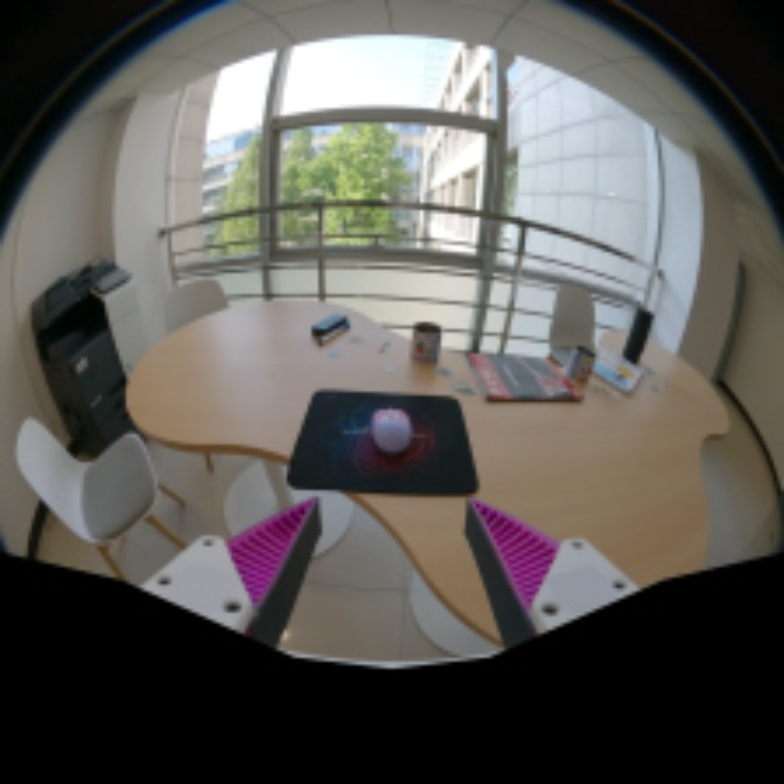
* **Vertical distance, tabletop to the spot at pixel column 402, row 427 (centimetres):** 4.1
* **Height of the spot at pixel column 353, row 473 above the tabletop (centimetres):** 0.0
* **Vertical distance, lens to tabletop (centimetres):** 36.9
